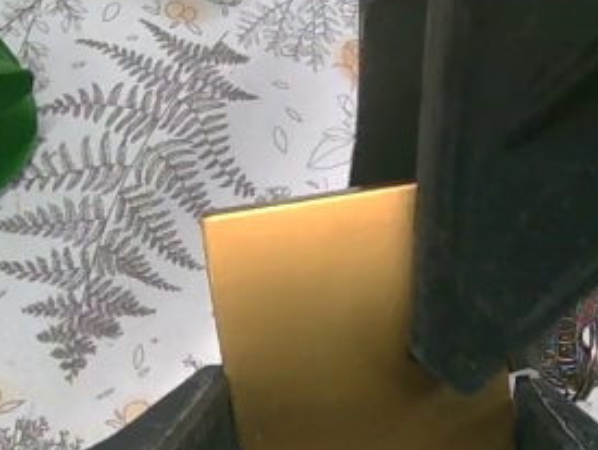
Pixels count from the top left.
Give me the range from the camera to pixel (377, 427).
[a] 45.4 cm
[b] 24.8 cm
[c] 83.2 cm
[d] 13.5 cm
d
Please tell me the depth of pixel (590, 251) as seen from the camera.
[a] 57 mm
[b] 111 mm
b
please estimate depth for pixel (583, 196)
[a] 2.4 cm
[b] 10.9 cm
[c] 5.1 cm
b
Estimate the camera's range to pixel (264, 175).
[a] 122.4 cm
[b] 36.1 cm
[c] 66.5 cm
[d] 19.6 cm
b
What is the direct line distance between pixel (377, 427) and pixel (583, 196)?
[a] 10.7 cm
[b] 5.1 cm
b
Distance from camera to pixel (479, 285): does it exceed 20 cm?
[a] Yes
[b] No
b
